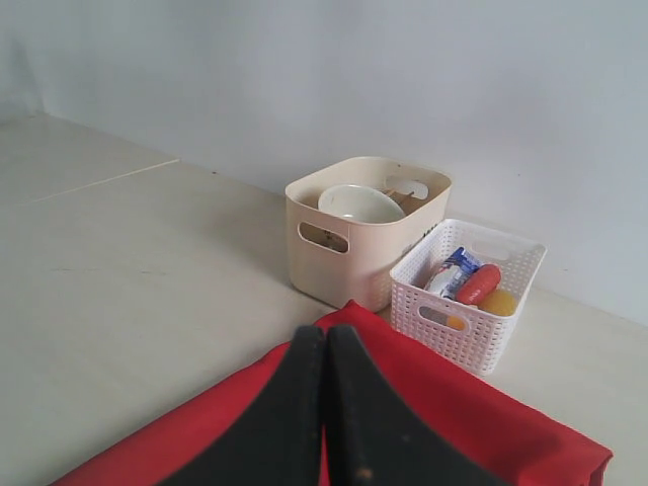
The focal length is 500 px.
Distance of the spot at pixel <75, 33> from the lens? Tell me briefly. The spot at pixel <75, 33> appears at a camera distance of 127.6 cm.
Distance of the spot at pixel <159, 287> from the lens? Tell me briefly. The spot at pixel <159, 287> appears at a camera distance of 70.6 cm.
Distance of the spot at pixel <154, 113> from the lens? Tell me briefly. The spot at pixel <154, 113> appears at a camera distance of 120.0 cm.
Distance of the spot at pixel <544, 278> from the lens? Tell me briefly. The spot at pixel <544, 278> appears at a camera distance of 74.6 cm.
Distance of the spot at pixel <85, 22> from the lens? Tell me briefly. The spot at pixel <85, 22> appears at a camera distance of 122.9 cm.
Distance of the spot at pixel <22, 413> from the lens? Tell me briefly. The spot at pixel <22, 413> appears at a camera distance of 49.6 cm.
